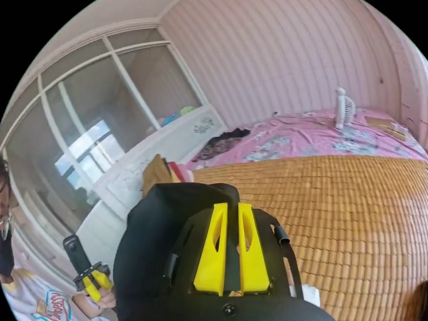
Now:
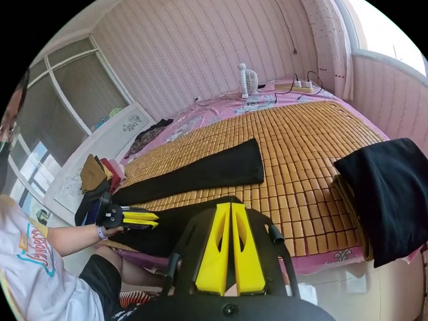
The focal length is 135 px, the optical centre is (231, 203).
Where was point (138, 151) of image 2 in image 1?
[209, 158]
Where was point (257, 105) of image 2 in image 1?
[358, 146]
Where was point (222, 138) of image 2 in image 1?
[329, 187]
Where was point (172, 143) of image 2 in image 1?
[256, 165]
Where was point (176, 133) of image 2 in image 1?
[258, 152]
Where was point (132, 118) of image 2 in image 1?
[204, 120]
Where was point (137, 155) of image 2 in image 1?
[208, 163]
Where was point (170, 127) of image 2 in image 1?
[248, 140]
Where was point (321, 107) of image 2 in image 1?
[419, 170]
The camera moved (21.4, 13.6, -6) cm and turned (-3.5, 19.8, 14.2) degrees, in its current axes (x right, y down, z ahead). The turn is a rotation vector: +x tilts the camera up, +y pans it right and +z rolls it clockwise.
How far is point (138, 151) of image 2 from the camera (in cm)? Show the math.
Same point in image 1: (209, 158)
Lens distortion: too large to triangulate
Depth by eye ≈ 108.0 cm
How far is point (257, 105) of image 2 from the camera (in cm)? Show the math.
Same point in image 1: (358, 146)
Lens distortion: too large to triangulate
Depth by eye ≈ 70.4 cm
